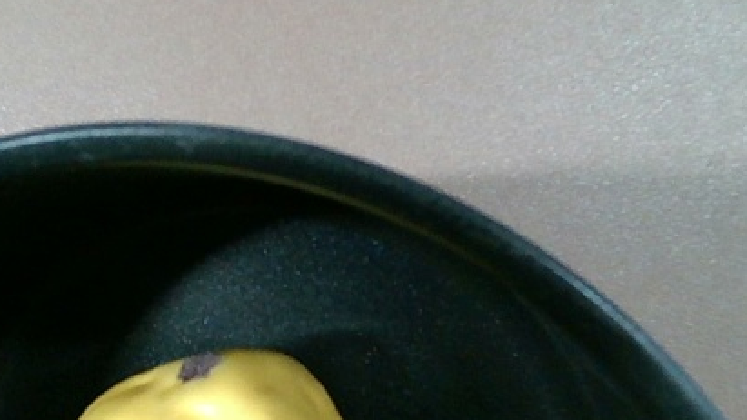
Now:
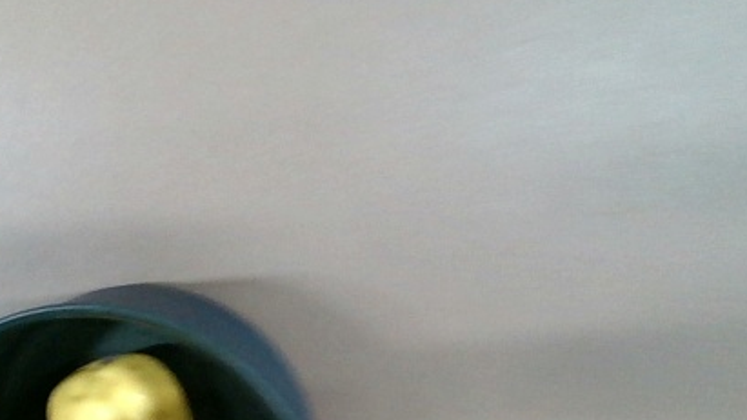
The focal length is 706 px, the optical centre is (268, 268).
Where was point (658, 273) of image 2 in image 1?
out of view
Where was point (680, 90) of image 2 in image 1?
out of view
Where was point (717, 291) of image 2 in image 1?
out of view
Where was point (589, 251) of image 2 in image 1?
out of view
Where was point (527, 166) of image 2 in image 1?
out of view
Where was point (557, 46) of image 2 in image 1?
out of view
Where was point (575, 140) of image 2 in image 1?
out of view
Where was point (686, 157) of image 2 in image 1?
out of view
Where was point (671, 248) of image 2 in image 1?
out of view
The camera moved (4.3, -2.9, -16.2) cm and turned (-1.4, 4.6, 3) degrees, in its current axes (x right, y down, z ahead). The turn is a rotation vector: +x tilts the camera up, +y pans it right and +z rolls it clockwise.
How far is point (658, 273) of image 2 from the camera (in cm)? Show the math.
Same point in image 1: out of view, so can't triangulate
Depth: about 30.4 cm
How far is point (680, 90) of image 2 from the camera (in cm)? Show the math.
Same point in image 1: out of view, so can't triangulate
Depth: about 29.3 cm
